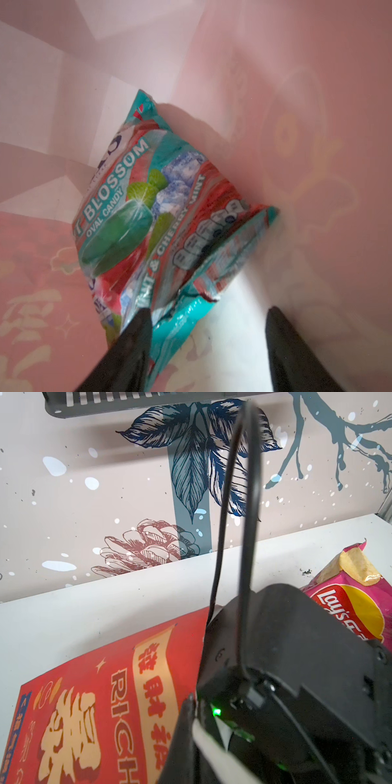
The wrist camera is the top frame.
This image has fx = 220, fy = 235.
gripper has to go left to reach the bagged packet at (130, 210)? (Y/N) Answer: Y
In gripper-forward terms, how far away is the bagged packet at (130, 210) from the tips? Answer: In the gripper's forward direction, the gap from the tips to the bagged packet at (130, 210) measures 0.064 m.
